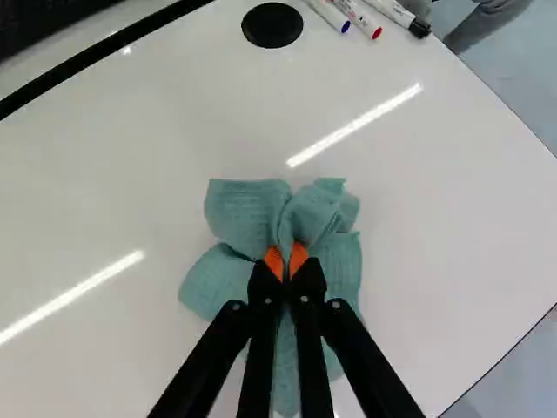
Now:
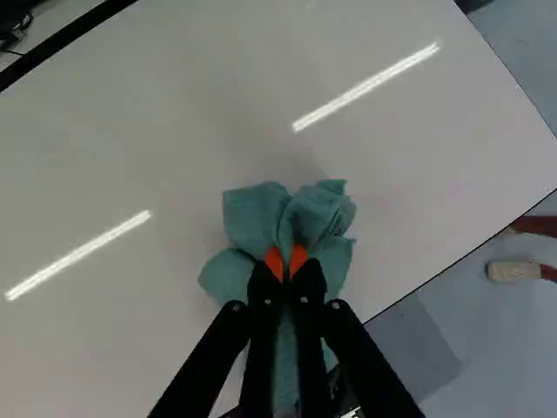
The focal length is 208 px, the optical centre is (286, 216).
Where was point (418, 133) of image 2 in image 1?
[426, 198]
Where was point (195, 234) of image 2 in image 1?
[144, 342]
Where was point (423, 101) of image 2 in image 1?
[427, 159]
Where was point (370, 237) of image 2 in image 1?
[379, 339]
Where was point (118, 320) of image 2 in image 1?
out of view
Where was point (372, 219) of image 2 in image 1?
[379, 314]
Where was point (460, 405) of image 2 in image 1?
out of view
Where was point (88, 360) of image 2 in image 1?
out of view
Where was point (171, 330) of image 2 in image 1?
out of view
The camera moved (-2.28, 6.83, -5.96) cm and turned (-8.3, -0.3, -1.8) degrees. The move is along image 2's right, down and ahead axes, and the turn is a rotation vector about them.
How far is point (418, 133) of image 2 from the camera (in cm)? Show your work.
In image 1: (426, 198)
Lens distortion: small
Without the rotation = (426, 198) rotated by (8.3, 0.3, 1.8) degrees = (432, 172)
Parallax in y = 172 - 133 = 39 px
Pixels from centre = 172 - 216 = -44 px
Depth = (focal length * move down - pixels from centre * move ahead) / parallax = (208 * 6.83 - (-44) * (-5.96)) / 39 = (1420.64 - 262.24) / 39 = 1158.4 / 39 = 29.7 cm
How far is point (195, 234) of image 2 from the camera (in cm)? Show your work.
In image 1: (144, 342)
Lens distortion: small
Without the rotation = (144, 342) rotated by (8.3, 0.3, 1.8) degrees = (152, 300)
Parallax in y = 300 - 234 = 66 px
Pixels from centre = 300 - 216 = 84 px
Depth = (focal length * move down - pixels from centre * move ahead) / parallax = (208 * 6.83 - 84 * (-5.96)) / 66 = (1420.64 - (-500.64)) / 66 = 1921.28 / 66 = 29.1 cm
